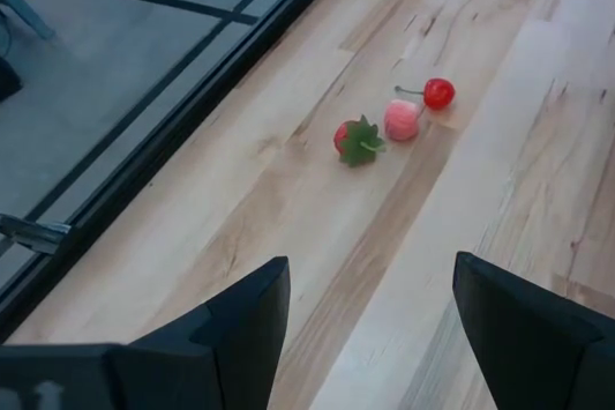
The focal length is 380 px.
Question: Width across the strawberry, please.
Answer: 3.4 centimeters

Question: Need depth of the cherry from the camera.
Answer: 29.6 centimeters

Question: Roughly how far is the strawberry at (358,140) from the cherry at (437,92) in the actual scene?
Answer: 7.8 centimeters

